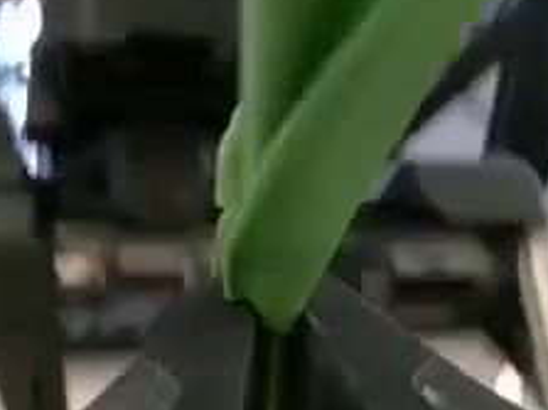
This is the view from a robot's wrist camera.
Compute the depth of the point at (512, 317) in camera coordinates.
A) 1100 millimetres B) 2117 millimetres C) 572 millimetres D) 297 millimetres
C)
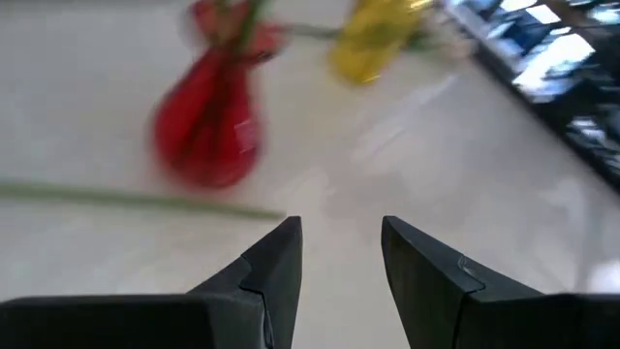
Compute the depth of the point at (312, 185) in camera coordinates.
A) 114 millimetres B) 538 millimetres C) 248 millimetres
C)
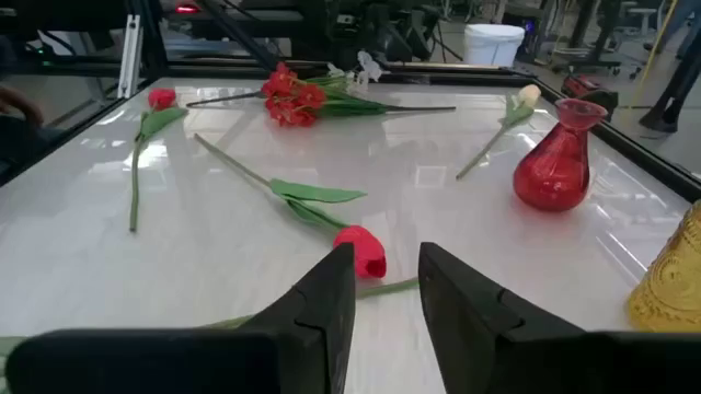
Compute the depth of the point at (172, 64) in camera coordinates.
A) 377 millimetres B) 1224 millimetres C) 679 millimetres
C)
